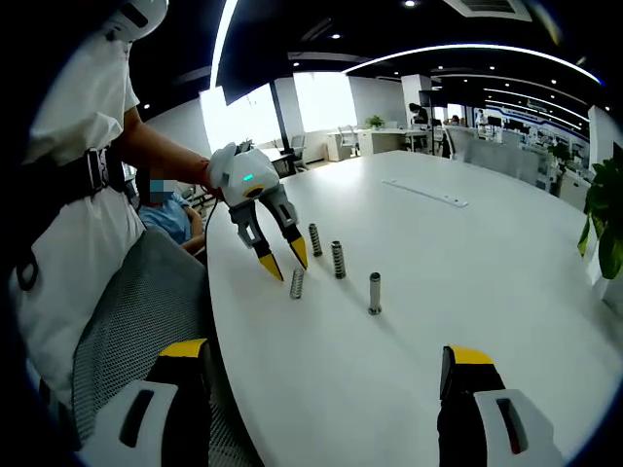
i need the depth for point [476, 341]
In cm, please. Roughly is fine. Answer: 17 centimeters.
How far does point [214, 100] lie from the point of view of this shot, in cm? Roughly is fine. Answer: 303 centimeters.
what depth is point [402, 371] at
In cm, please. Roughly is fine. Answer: 17 centimeters.
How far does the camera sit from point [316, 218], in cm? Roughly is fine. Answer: 48 centimeters.
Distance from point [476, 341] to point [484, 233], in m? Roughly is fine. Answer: 0.26 meters.
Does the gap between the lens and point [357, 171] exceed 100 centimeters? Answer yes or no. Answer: No.
